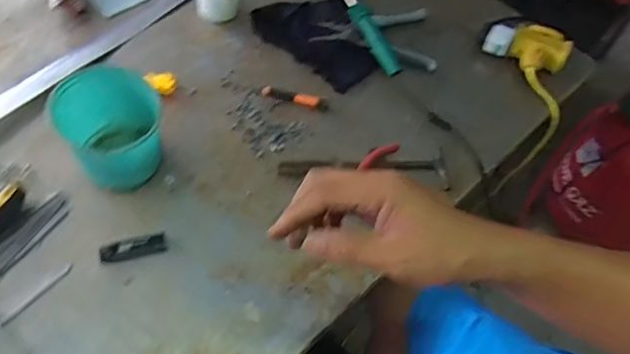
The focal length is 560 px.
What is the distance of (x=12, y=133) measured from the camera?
2.331ft

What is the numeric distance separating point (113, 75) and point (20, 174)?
170mm

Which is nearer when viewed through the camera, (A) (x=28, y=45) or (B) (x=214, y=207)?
(B) (x=214, y=207)

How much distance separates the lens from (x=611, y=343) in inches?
17.05

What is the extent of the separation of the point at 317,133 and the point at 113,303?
355mm

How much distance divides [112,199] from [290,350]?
28.7cm

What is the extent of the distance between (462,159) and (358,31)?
0.821ft

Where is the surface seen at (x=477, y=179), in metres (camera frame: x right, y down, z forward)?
(0.217, 0.003, 0.770)

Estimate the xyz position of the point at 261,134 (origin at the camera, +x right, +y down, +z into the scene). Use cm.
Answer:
(-7.4, -5.8, 76.7)

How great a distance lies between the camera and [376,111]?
0.791m

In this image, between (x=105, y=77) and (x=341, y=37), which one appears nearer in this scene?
(x=105, y=77)

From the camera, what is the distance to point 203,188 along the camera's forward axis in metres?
0.725

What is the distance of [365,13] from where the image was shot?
844mm

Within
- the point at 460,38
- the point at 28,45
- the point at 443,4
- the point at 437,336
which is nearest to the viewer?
the point at 437,336

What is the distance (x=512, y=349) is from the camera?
63.8 cm

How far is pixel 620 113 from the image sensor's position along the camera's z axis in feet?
4.356

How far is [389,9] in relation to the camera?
1.113m

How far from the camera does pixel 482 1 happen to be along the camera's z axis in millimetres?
972

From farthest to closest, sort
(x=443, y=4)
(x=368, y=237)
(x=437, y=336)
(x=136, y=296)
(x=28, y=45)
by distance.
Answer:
1. (x=443, y=4)
2. (x=28, y=45)
3. (x=437, y=336)
4. (x=136, y=296)
5. (x=368, y=237)

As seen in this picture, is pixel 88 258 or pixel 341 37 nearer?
pixel 88 258

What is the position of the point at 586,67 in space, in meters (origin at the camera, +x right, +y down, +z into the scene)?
(0.435, -0.176, 0.922)

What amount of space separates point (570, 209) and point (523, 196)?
0.412 ft

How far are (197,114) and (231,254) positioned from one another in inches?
8.50
